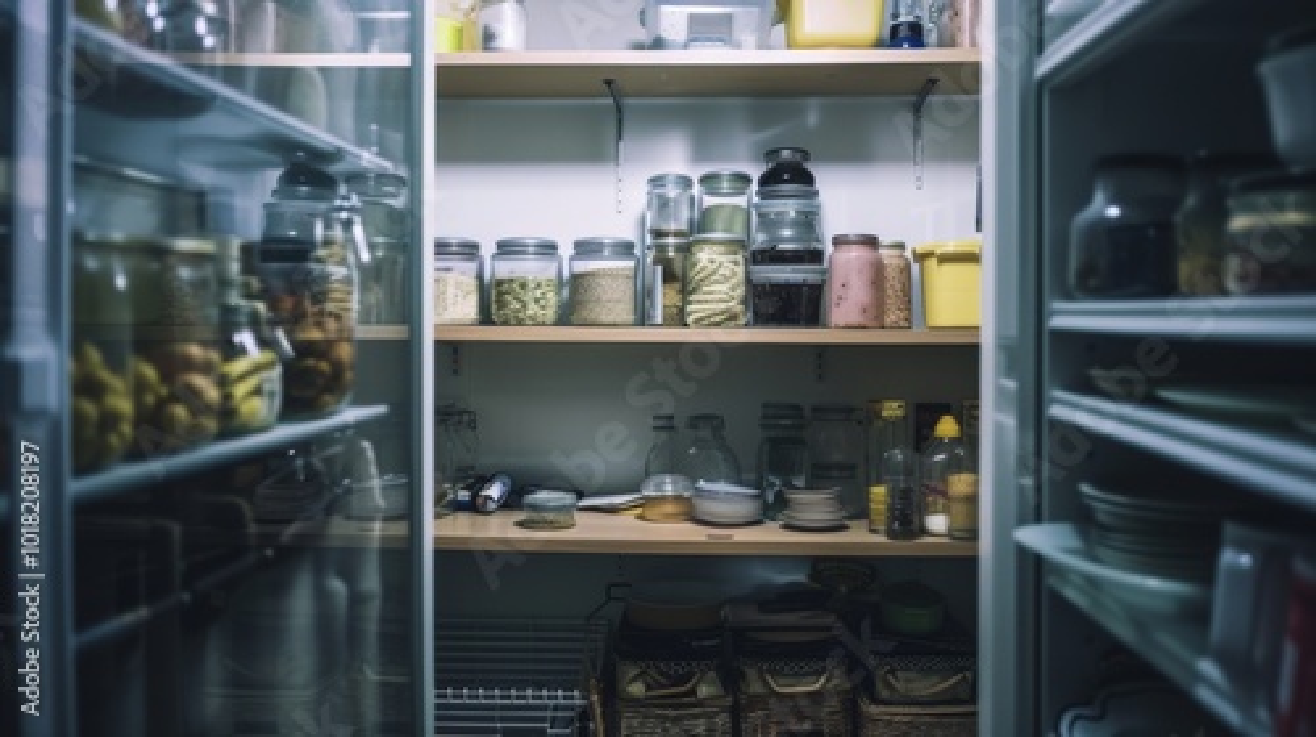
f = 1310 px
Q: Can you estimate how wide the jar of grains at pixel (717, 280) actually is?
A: 10.2 cm
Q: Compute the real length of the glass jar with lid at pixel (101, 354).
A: 21.1 cm
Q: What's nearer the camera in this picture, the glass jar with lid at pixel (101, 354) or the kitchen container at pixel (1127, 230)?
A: the glass jar with lid
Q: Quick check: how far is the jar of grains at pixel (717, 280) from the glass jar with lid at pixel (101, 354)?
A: 117.5 cm
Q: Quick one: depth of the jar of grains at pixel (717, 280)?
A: 219.5 cm
